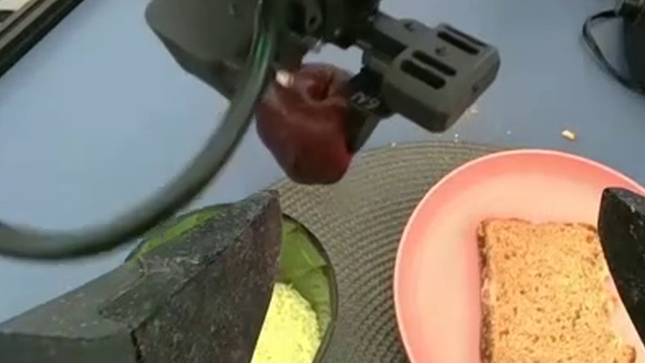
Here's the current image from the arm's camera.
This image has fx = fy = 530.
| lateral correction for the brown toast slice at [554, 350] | Right |
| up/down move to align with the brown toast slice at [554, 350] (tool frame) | Down by 6.6 in |
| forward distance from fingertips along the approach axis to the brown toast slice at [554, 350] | 5.5 in |
